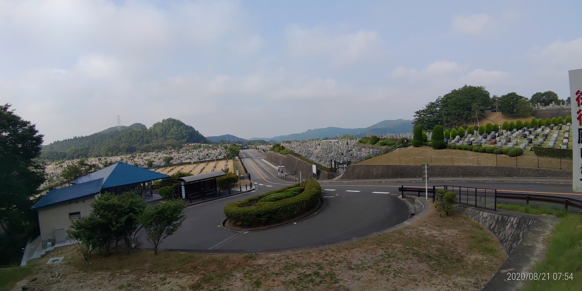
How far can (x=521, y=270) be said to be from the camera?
5215 millimetres

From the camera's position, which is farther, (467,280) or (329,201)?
(329,201)

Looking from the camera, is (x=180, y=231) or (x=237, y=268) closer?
(x=237, y=268)

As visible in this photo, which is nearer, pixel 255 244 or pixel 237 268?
pixel 237 268

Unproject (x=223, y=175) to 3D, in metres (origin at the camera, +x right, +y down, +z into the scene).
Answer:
(-5.93, 2.60, 22.27)

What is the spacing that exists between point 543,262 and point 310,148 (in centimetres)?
4912

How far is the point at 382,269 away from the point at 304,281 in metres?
2.03

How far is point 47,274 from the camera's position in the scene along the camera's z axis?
768 cm

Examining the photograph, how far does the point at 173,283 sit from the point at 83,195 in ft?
35.6

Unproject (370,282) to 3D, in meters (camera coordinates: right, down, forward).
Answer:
(1.81, 3.12, 5.82)

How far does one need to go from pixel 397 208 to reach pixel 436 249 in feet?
19.9

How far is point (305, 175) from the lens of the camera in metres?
38.0

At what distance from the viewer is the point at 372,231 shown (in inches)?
408

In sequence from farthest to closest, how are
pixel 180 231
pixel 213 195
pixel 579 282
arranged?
1. pixel 213 195
2. pixel 180 231
3. pixel 579 282

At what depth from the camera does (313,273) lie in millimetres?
6430

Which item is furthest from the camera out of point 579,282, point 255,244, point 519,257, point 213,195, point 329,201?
point 213,195

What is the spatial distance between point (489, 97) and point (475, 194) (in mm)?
62742

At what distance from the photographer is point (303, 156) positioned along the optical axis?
1875 inches

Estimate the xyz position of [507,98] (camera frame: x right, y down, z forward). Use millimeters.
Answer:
(48986, -10640, 57719)

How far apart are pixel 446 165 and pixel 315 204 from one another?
13676 mm

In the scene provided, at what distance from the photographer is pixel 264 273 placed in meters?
6.59

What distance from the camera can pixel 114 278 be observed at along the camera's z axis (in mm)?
7078

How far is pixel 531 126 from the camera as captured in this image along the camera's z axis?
32969 millimetres
